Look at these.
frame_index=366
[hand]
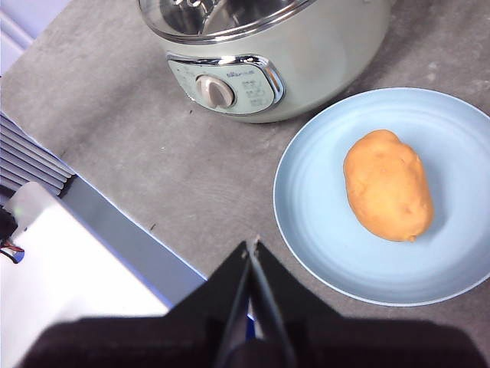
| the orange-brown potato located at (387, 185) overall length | 9.2 cm |
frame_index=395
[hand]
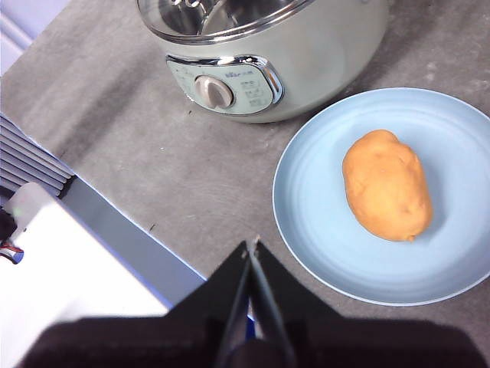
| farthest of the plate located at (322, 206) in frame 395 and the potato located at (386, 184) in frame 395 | the plate |
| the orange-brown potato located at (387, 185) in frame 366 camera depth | 25.8 cm |
